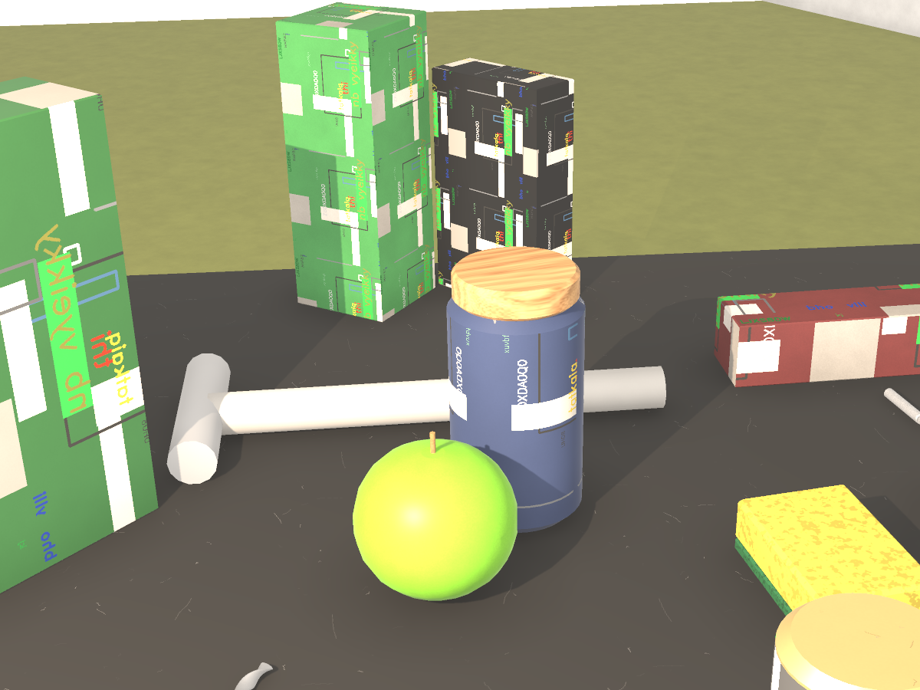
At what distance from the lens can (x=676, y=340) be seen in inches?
35.03

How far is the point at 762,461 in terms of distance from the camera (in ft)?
2.44

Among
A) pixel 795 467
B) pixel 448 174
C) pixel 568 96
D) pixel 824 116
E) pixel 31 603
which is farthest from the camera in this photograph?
pixel 824 116

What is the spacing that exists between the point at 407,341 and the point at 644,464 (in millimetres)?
214

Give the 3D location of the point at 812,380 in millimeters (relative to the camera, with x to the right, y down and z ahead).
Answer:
(215, 22, 829)

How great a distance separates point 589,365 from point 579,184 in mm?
2370

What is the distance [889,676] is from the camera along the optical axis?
37.4 cm

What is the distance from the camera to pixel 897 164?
10.725 ft

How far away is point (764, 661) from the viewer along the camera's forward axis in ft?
1.94

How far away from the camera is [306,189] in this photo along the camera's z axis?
3.003ft

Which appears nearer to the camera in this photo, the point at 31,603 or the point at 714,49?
the point at 31,603

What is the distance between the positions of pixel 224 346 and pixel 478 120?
22.5 cm

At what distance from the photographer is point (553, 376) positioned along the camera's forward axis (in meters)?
0.65

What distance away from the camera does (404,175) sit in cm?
91.1

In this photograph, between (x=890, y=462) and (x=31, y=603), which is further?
(x=890, y=462)

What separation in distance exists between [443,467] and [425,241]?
36.6 centimetres

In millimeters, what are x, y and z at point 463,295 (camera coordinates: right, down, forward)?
(2, -23, 642)
